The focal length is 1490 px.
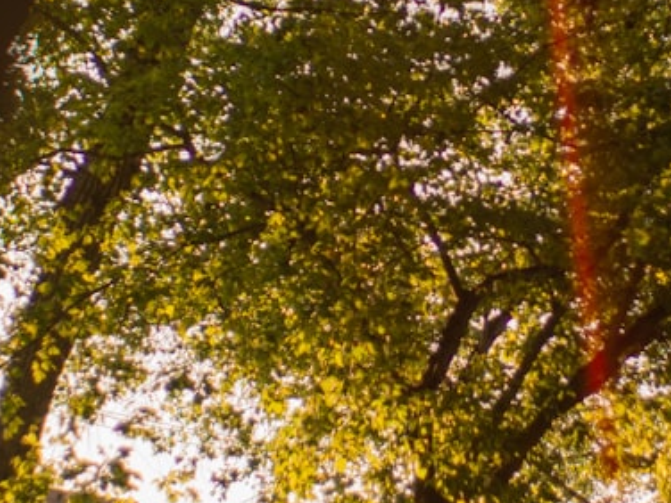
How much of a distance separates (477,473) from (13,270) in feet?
16.0

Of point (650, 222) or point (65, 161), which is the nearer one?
point (650, 222)

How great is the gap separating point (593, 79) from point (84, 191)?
16.3 ft

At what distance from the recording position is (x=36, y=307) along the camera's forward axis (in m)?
13.2

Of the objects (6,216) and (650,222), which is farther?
(6,216)

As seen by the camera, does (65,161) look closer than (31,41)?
No

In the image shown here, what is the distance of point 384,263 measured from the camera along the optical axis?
41.2 ft

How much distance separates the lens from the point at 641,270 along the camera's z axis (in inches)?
464

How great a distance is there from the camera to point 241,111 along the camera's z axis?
39.4 ft

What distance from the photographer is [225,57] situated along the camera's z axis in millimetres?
11899

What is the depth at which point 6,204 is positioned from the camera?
14394 millimetres

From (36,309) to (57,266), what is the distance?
1.91 feet

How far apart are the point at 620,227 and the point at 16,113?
16.4 feet

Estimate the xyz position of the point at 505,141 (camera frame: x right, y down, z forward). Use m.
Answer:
(1.47, -0.95, 12.83)

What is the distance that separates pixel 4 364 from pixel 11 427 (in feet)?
1.84

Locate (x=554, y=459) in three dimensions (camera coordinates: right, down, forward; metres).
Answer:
(2.08, 1.97, 14.30)

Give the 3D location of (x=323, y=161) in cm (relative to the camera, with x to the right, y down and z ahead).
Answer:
(-9, -72, 1195)

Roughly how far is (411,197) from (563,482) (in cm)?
364

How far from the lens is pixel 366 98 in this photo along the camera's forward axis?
11.7 metres

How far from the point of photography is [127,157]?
13.1 m

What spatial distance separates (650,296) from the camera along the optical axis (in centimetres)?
1250
